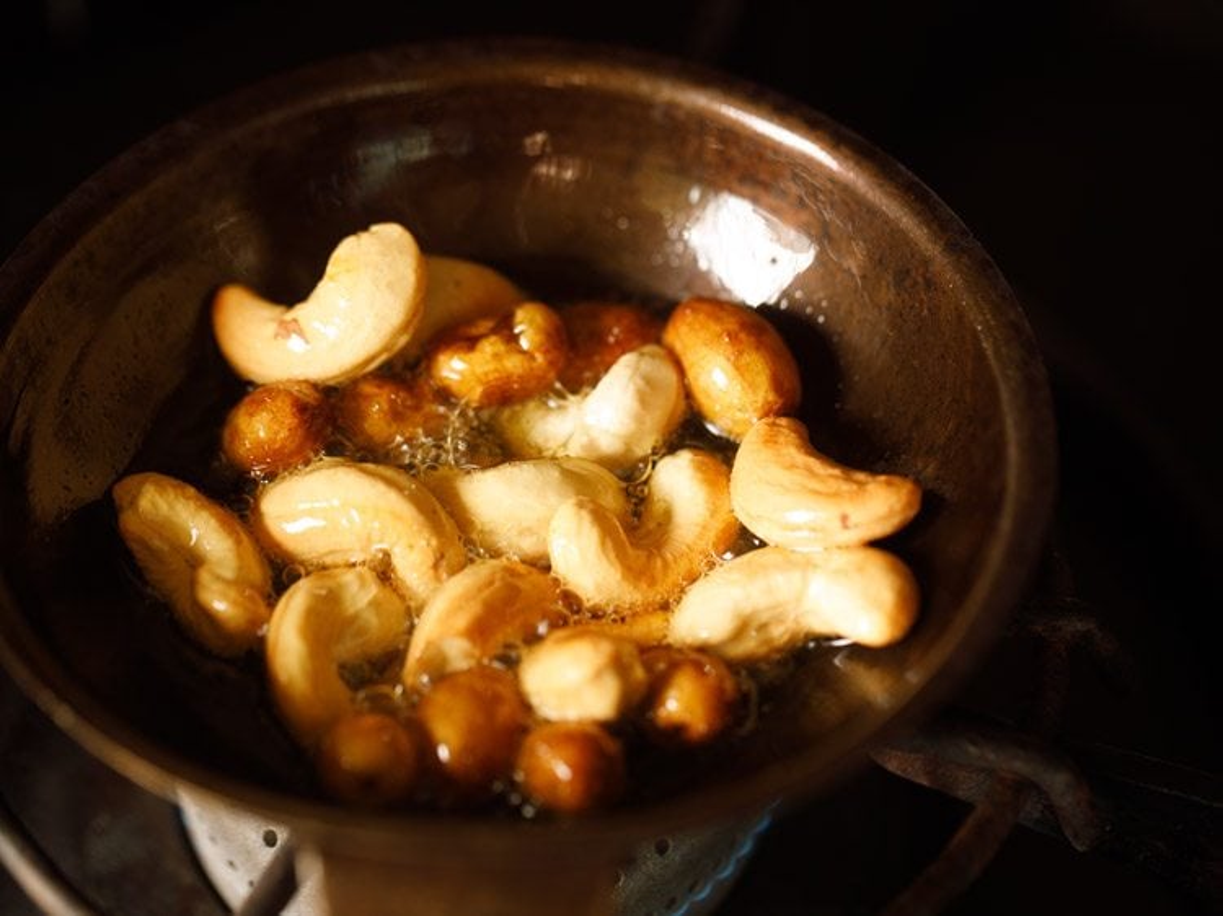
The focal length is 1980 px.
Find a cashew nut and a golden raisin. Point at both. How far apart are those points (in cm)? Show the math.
Cashew nut: pixel (796, 602), depth ≈ 20.3 cm
Golden raisin: pixel (276, 427), depth ≈ 21.5 cm
Offset in the image plane ≈ 5.8 cm
Depth offset = 21.5 - 20.3 = 1.2 cm
Distance = √(offset in the image plane² + depth offset²) = √(5.8² + 1.2²) = 5.9 cm
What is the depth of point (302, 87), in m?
0.231
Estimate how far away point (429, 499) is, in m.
0.208
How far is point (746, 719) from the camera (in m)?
0.202
